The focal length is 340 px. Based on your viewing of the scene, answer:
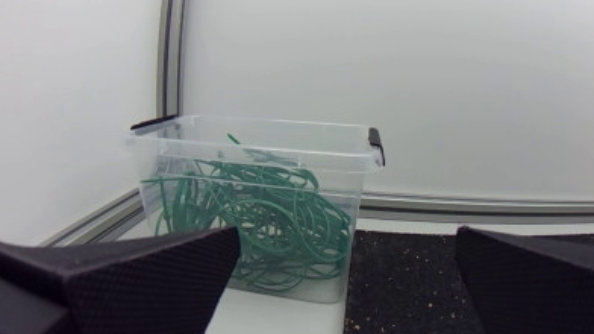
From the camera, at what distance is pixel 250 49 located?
615mm

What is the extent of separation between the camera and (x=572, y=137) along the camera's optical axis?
1.728 feet

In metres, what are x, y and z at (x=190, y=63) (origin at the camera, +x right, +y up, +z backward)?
(-0.219, 0.202, -0.646)

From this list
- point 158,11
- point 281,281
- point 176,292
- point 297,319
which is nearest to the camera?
point 176,292

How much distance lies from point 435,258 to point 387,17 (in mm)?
411

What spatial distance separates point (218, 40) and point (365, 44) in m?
0.281

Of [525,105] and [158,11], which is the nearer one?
[525,105]

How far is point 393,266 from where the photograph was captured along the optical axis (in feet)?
1.363

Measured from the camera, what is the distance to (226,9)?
604 millimetres

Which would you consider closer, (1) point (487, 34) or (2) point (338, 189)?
(2) point (338, 189)

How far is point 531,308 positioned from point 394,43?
0.575m

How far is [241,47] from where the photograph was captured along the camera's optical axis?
0.618 meters

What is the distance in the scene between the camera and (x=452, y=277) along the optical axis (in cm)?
37.9

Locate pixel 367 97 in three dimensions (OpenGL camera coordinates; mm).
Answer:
(125, 123, -596)

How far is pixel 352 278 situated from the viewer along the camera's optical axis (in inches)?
15.44

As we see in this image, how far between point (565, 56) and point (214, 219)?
2.205 feet

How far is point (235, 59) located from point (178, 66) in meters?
0.113

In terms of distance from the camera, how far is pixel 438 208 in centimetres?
58.0

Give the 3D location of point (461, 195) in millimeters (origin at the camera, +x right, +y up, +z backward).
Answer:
(313, -58, -604)

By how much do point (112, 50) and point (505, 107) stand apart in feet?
2.269

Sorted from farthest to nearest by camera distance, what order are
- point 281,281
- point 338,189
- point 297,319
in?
point 281,281 → point 297,319 → point 338,189

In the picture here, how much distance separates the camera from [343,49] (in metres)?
0.582

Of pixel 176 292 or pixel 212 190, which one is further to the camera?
pixel 212 190
